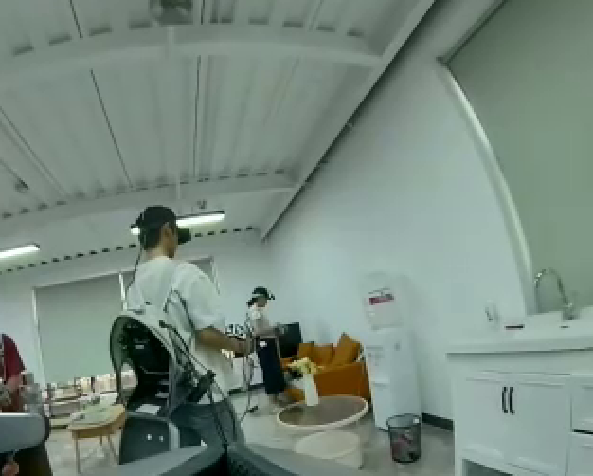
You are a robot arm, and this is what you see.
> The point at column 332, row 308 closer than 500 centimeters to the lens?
Yes
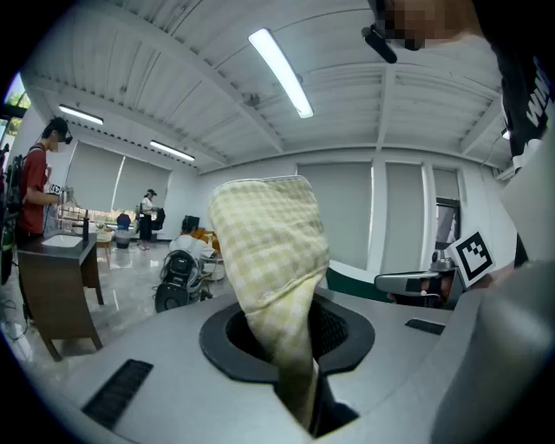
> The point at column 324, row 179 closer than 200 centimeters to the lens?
No
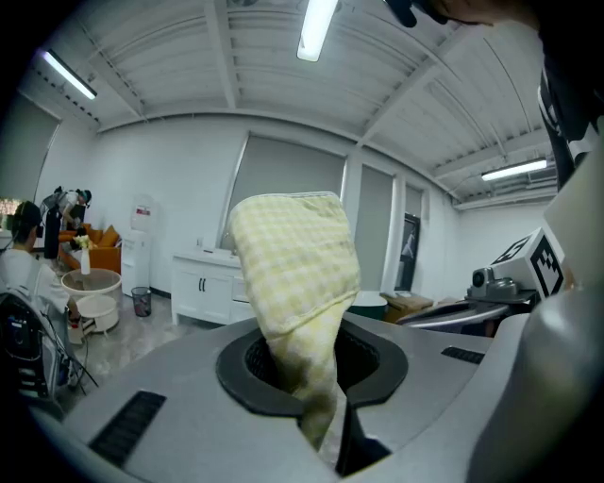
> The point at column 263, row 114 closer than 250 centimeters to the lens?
Yes
